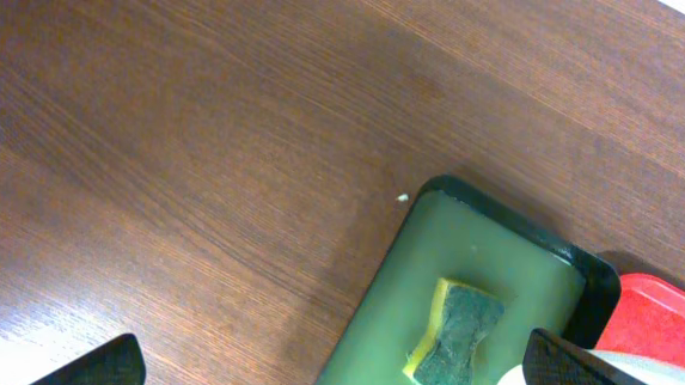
Would moving the gripper 3 in in its pointing direction leave it still before the sponge? Return a boolean.
True
Along the line the hand is pointing, how far ahead of the fingertips does the red tray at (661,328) lie?
8.0 in
left or right of the gripper, the red tray?
Right
How far should the hand move laterally to line up with the sponge?
Right by 4.3 in
